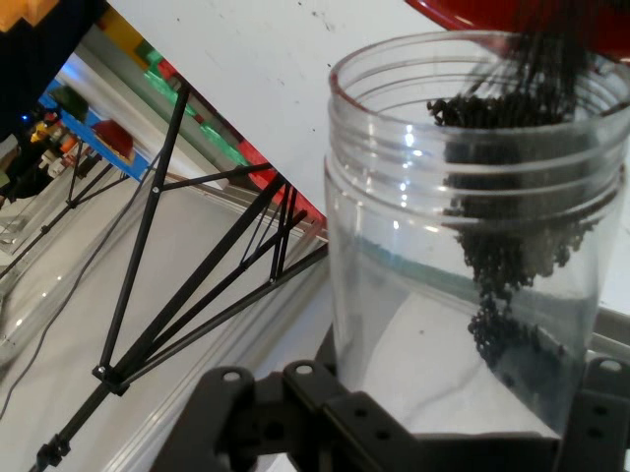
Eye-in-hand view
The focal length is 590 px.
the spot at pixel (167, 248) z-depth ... 216.6 cm
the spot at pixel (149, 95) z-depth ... 124.0 cm
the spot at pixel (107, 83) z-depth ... 124.2 cm
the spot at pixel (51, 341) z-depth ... 262.9 cm
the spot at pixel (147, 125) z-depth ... 135.2 cm
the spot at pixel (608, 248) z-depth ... 36.7 cm
